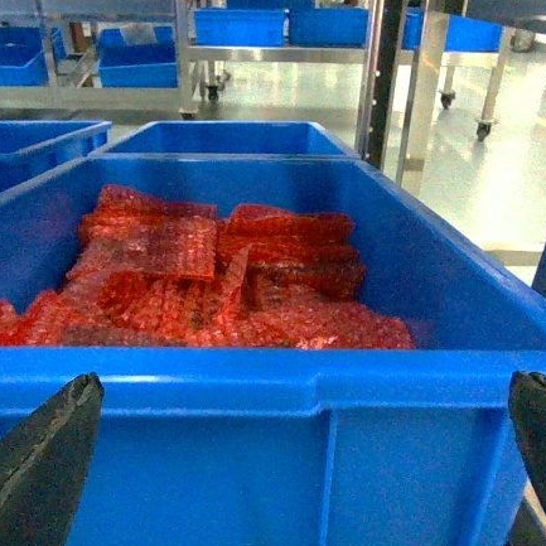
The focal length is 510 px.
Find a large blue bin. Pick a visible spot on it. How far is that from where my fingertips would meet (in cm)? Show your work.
Where the fingertips would meet: at (302, 396), depth ≈ 10.1 cm
Large blue bin: at (182, 134), depth ≈ 104.1 cm
Forward = object depth − fingertip depth = 104.1 − 10.1 = 94.0 cm
Right of the fingertips ≈ -16.4 cm
Down from the fingertips ≈ -32.6 cm
Distance = √(forward² + right² + down²) = √(94.0² + (-16.4)² + (-32.6)²) = 100.8 cm
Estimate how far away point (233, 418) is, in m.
0.199
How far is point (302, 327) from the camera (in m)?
0.350
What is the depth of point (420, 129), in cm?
86.7
